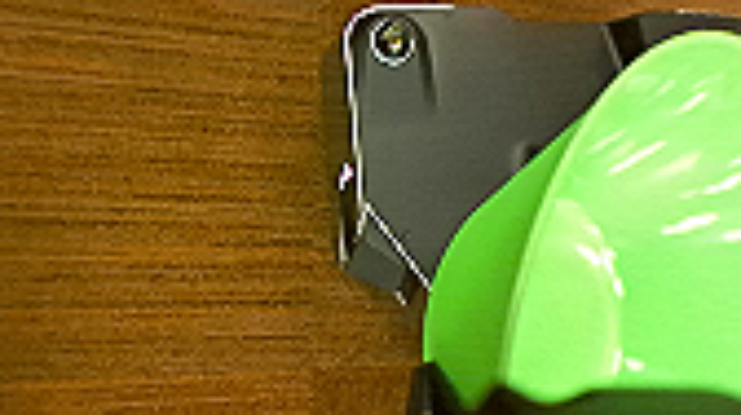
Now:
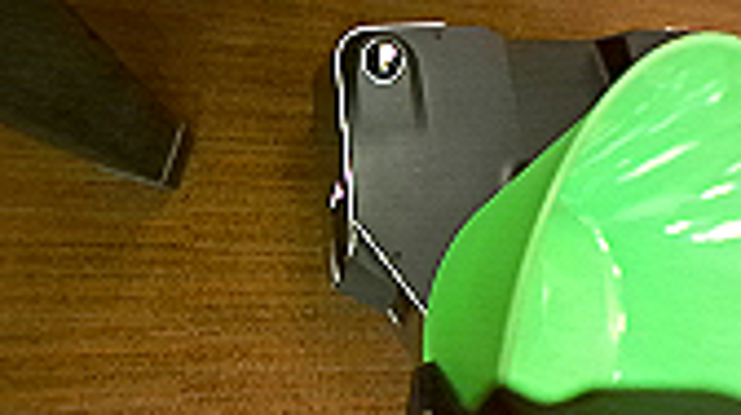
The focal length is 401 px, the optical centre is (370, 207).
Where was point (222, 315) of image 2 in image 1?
[255, 220]
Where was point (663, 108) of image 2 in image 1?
moved
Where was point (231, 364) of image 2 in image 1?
[264, 266]
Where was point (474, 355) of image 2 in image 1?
on the gripper
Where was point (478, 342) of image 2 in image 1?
on the gripper
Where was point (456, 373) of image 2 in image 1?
on the gripper
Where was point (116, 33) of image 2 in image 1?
out of view
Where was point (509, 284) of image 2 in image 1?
on the gripper
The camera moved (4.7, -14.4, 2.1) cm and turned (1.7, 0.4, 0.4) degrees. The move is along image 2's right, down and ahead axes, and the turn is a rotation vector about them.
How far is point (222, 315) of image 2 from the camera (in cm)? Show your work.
Match in image 1: (255, 220)
Lens distortion: small
With the camera's turn undone = (255, 220) rotated by (-1.7, -0.4, -0.4) degrees = (252, 233)
Shift in y = 233 - 315 = -82 px
Pixels from centre = 233 - 207 = 26 px
Depth = (focal length × move down - pixels from centre × move ahead) / shift = (401 × (-14.4) - 26 × 2.1) / (-82) = (-5774.4 - 54.6) / (-82) = -5829 / (-82) = 71.1 cm
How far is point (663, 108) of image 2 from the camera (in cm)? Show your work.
Match in image 1: it moved, so can't triangulate
Depth ≈ 14.6 cm
